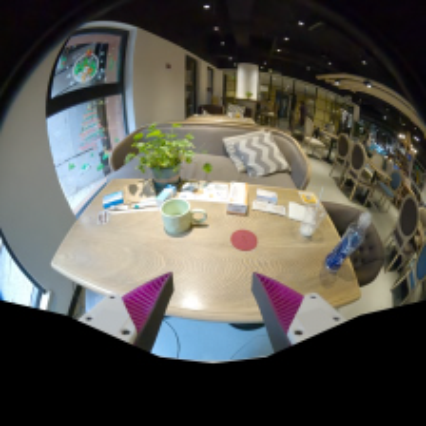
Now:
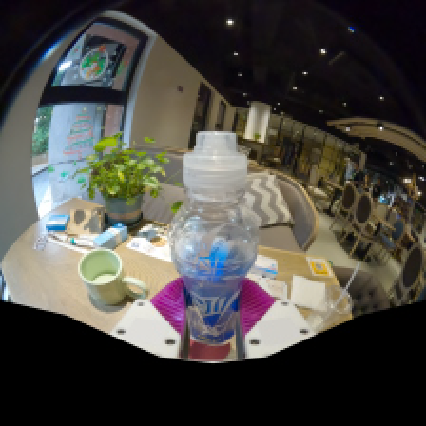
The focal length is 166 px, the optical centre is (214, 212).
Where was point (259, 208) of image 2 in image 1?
[260, 160]
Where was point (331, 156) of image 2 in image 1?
[325, 107]
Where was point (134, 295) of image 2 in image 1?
[196, 222]
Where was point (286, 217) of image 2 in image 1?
[284, 166]
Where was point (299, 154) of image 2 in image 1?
[293, 107]
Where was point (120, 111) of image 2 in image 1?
[120, 99]
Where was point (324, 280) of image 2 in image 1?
[311, 206]
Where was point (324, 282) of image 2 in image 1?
[311, 207]
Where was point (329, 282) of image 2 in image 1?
[316, 207]
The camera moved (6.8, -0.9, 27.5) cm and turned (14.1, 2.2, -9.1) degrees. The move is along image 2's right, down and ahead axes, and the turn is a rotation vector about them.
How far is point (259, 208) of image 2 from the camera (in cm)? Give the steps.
In image 1: (260, 160)
Lens distortion: small
With the camera's turn undone = (260, 160) rotated by (-14.1, -2.2, 9.1) degrees = (256, 210)
Shift in x = 256 - 259 = -3 px, too small to triangulate
Depth by eye: about 116.4 cm
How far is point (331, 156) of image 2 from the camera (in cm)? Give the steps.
In image 1: (325, 107)
Lens distortion: too large to triangulate
Depth by eye: about 494.4 cm
